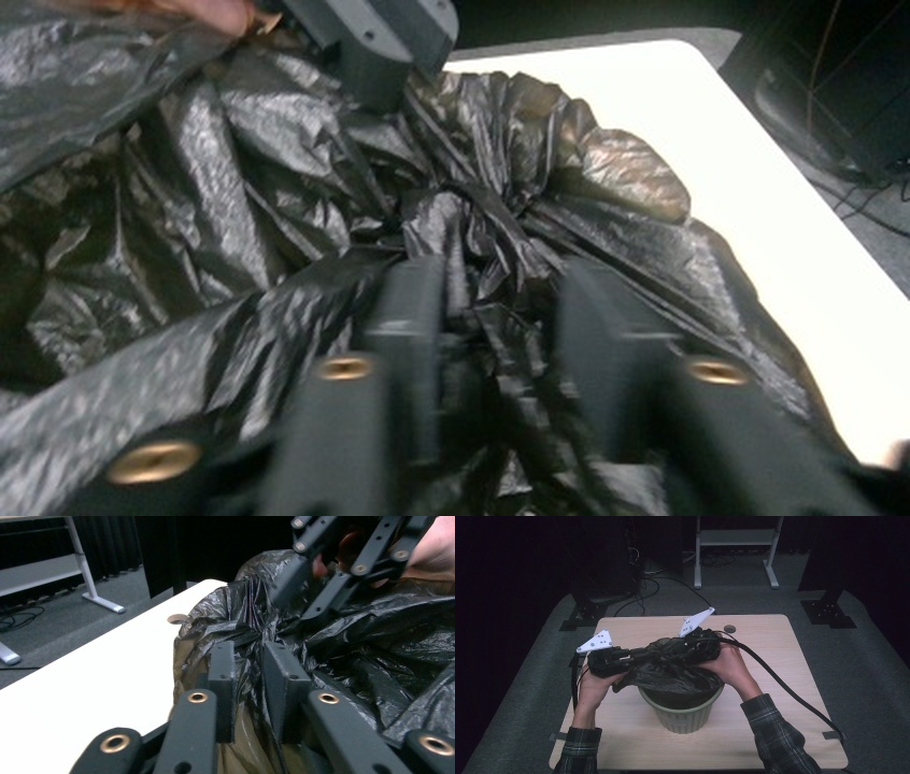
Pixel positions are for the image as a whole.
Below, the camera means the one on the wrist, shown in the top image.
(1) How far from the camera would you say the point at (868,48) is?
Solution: ~120.1 cm
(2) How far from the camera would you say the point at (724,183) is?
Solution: ~40.8 cm
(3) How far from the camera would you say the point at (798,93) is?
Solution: ~138.0 cm
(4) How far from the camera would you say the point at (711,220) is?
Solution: ~38.3 cm
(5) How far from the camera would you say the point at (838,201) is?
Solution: ~136.4 cm
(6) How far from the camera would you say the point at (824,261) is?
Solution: ~37.3 cm
